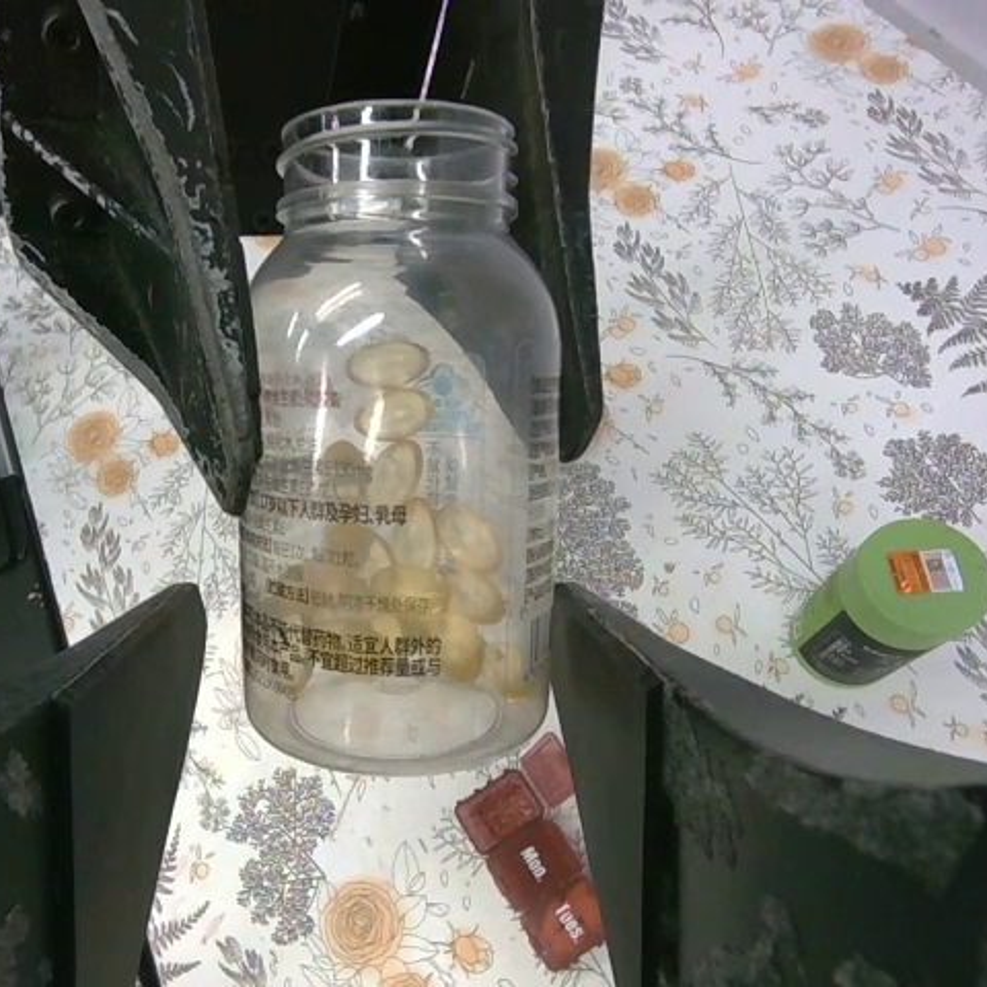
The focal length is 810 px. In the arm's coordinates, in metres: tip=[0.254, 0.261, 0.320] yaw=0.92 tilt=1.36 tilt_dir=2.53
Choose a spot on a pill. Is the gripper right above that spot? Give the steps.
Pill: pixel (399, 412)
Where the gripper would land: (368, 607)
Offset right in the picture ≈ 0.015 m
Offset up in the picture ≈ 0.007 m
Picture right, in the arm's axes = (cos(yaw), sin(yaw)) = (cos(0.92), sin(0.92)) = (0.606, 0.796)
Picture up, in the arm's axes = (-sin(yaw), cos(yaw)) = (-0.796, 0.606)
Move = offset right × picture right + offset up × picture up = 0.015 × (0.606, 0.796) + 0.007 × (-0.796, 0.606) = (0.004, 0.016) m
New position = tip + move = (0.254, 0.261) + (0.004, 0.016) = (0.258, 0.277) m
Distance to move = √(0.004² + 0.016²) = 0.016 m
Lined up (within 0.02 m)? 0.016 < 0.02, so yes
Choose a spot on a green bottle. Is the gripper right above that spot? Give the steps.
Green bottle: pixel (916, 585)
Where the gripper would land: (368, 607)
Offset right in the picture ≈ 0.186 m
Offset up in the picture ≈ 0.066 m
Picture right, in the arm's axes = (cos(yaw), sin(yaw)) = (cos(0.92), sin(0.92)) = (0.606, 0.796)
Picture up, in the arm's axes = (-sin(yaw), cos(yaw)) = (-0.796, 0.606)
Move = offset right × picture right + offset up × picture up = 0.186 × (0.606, 0.796) + 0.066 × (-0.796, 0.606) = (0.060, 0.188) m
New position = tip + move = (0.254, 0.261) + (0.060, 0.188) = (0.314, 0.449) m
Distance to move = √(0.060² + 0.188²) = 0.197 m
Lined up (within 0.02 m)? 0.197 ≥ 0.02, so no
